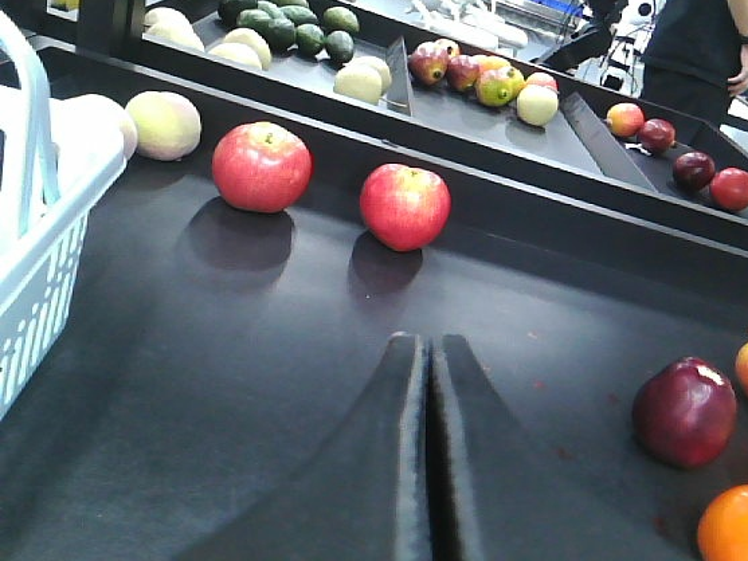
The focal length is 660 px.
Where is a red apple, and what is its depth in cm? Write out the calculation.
Pixel: (261, 161)
Edge pixels: (212, 158), (310, 174)
Apparent size = sqrt((310 - 212)^2 + (174 - 158)^2) = 99 px
Physical size: about 9.8 cm
Distance = focal length * physical size / apparent size = 660 * 9.8 / 99 = 65.3 cm
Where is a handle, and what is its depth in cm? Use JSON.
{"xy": [28, 144], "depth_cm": 28.5}
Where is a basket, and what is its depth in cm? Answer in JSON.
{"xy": [55, 199], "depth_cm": 34.1}
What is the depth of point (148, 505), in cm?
37.7
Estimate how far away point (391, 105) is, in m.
1.126
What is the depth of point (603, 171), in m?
1.242
